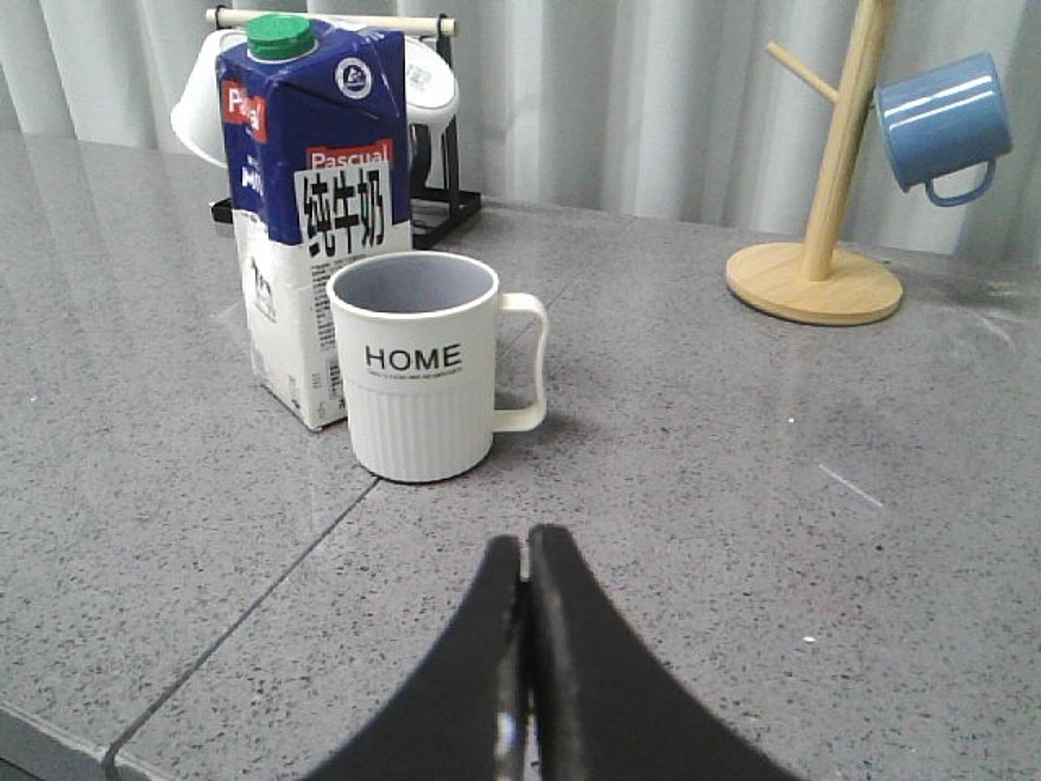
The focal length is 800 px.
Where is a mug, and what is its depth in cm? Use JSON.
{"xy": [420, 422], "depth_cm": 38.5}
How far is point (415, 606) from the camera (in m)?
0.335
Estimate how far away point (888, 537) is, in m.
0.374
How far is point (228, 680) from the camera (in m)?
0.302
